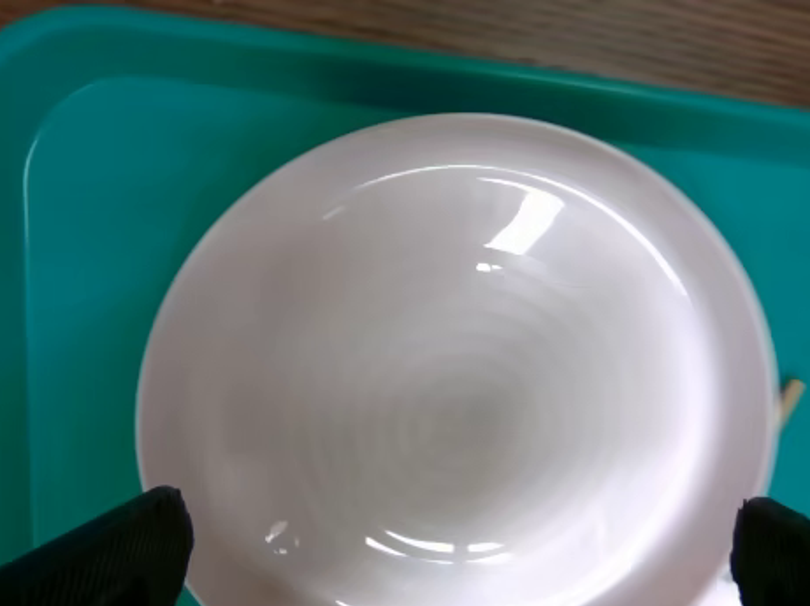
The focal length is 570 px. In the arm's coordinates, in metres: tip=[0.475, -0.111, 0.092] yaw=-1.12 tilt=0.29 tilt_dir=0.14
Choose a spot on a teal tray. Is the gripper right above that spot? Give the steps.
Teal tray: at (120, 113)
Going straight down, the gripper lands at: (435, 378)
Gap right in the image ≈ -0.090 m
Gap up in the image ≈ 0.078 m
Image right, in the arm's axes = (cos(yaw), sin(yaw)) = (cos(-1.12), sin(-1.12)) = (0.436, -0.900)
Image up, in the arm's axes = (-sin(yaw), cos(yaw)) = (0.900, 0.436)
Move = gap right × image right + gap up × image up = -0.090 × (0.436, -0.900) + 0.078 × (0.900, 0.436) = (0.031, 0.115) m
Goal = tip + move = (0.475, -0.111) + (0.031, 0.115) = (0.506, 0.004) m
Length of the move = √(0.031² + 0.115²) = 0.119 m
Lined up (within 0.02 m)? 0.119 ≥ 0.02, so no
